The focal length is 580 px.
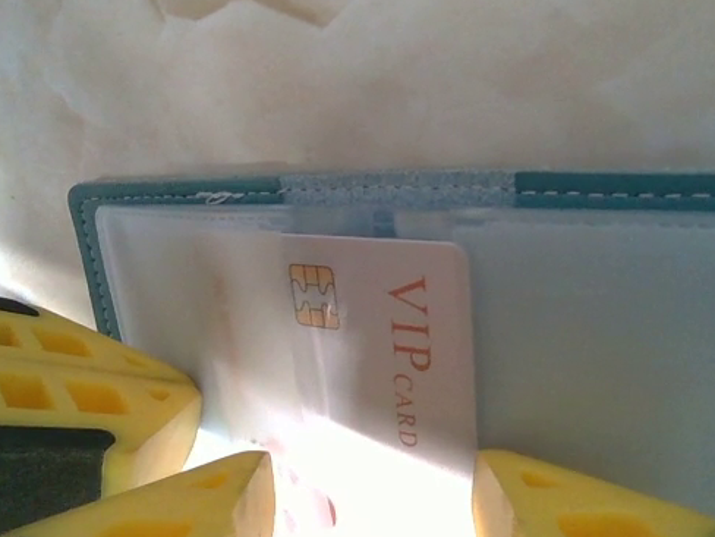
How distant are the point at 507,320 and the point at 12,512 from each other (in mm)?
75

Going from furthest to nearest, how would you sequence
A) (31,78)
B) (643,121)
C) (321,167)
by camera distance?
(31,78) > (321,167) > (643,121)

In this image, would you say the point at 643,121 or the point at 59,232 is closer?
the point at 643,121

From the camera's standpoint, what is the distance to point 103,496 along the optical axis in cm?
8.8

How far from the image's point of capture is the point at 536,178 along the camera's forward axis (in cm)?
8.3

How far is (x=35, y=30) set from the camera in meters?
0.12

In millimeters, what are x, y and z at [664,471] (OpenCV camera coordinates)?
(48, 32, 88)

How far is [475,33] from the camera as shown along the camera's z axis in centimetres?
8.1

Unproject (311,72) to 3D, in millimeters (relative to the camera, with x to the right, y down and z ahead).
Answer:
(-8, -33, 95)

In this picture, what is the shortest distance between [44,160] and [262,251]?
0.219ft

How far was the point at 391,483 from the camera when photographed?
0.356ft

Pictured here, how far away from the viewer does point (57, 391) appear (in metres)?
0.09

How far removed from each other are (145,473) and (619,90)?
0.306 feet

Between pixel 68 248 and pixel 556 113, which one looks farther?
pixel 68 248

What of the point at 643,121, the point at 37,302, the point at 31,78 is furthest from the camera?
the point at 37,302

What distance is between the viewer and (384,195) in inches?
3.73

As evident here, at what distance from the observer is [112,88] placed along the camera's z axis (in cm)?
11.8

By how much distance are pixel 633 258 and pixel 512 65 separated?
32 millimetres

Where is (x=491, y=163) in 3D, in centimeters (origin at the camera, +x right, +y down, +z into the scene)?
(2.0, -1.6, 8.6)

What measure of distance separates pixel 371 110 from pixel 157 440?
0.07 metres

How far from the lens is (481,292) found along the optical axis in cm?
9.1

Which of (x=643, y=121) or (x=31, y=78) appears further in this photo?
(x=31, y=78)

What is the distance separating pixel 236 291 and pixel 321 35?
50mm
